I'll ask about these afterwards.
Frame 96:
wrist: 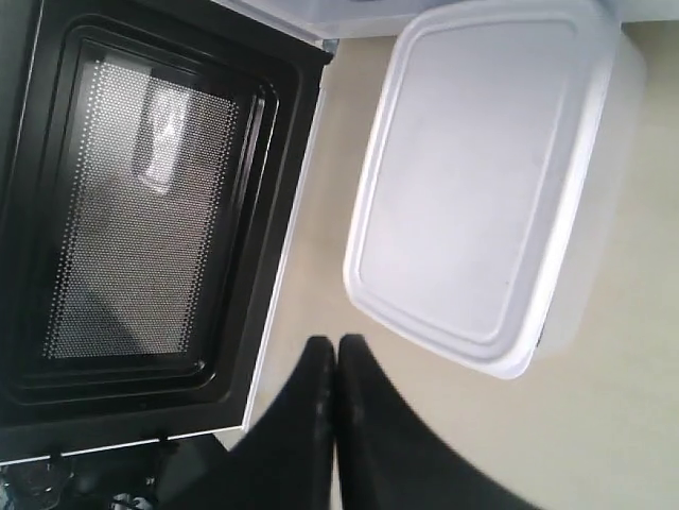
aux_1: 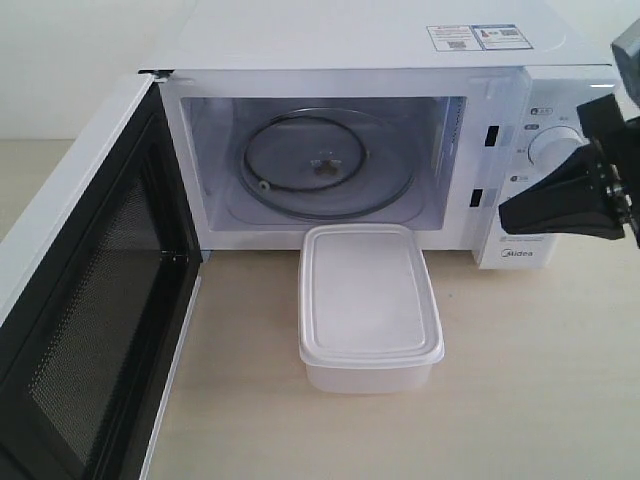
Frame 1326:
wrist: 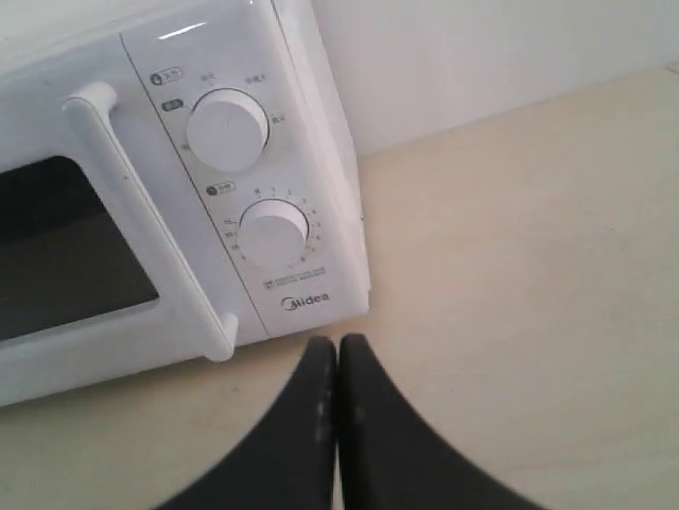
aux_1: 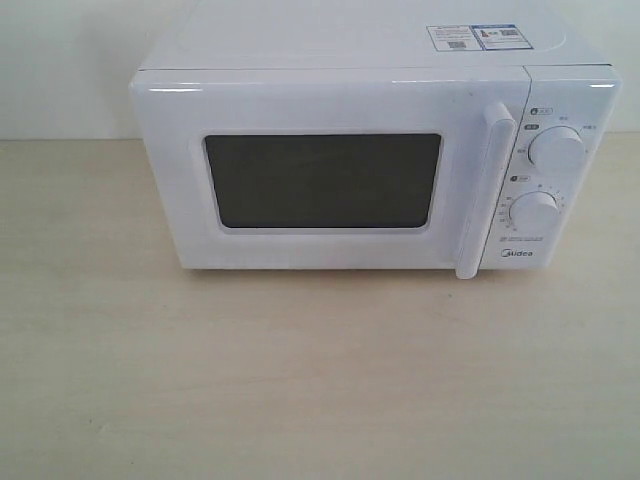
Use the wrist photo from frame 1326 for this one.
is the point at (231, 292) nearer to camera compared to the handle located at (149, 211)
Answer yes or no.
no

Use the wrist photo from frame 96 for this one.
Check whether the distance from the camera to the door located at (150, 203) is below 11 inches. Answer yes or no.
no

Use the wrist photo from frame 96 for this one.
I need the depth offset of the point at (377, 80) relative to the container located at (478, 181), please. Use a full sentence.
Behind the container located at (478, 181), at a greater camera distance, sits the point at (377, 80), by 6.1 inches.

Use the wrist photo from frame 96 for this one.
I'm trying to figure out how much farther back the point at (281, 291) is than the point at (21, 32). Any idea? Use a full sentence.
The additional distance from the camera to the point at (281, 291), beyond the point at (21, 32), is 6.9 inches.

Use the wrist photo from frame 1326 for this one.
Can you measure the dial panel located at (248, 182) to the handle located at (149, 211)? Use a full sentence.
The actual distance between the dial panel located at (248, 182) and the handle located at (149, 211) is close to 2.4 inches.

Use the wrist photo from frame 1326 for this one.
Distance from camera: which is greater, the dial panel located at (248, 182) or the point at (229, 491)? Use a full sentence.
In terms of distance to the camera, between the dial panel located at (248, 182) and the point at (229, 491) the larger belongs to the dial panel located at (248, 182).

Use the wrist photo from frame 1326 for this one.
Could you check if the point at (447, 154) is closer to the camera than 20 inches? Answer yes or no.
no

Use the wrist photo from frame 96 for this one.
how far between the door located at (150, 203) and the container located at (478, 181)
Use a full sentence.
Going straight from the door located at (150, 203) to the container located at (478, 181) covers 10.3 inches.

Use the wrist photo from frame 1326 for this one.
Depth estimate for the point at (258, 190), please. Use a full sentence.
Along the camera's viewing axis, the point at (258, 190) is 12.9 inches out.

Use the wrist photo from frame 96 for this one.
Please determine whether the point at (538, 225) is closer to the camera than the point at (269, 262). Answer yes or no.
yes

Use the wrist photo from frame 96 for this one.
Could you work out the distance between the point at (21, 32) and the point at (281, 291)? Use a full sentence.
The straight-line distance between the point at (21, 32) and the point at (281, 291) is 11.3 inches.

